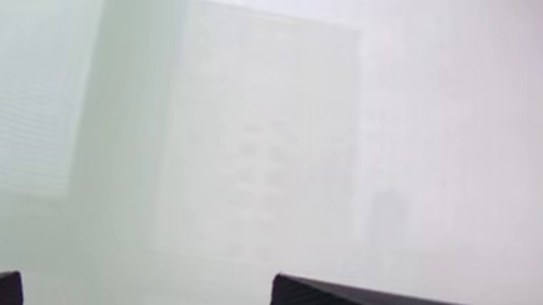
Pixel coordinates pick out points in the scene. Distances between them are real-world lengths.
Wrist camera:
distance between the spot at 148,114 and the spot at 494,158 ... 60.2 cm
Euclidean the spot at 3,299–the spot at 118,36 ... 57.8 cm
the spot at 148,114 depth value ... 58.6 cm
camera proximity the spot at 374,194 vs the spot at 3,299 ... The spot at 3,299
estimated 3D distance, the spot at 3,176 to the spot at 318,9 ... 55.0 cm
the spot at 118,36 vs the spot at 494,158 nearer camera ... The spot at 118,36
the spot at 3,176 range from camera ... 52.4 cm
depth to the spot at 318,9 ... 67.7 cm
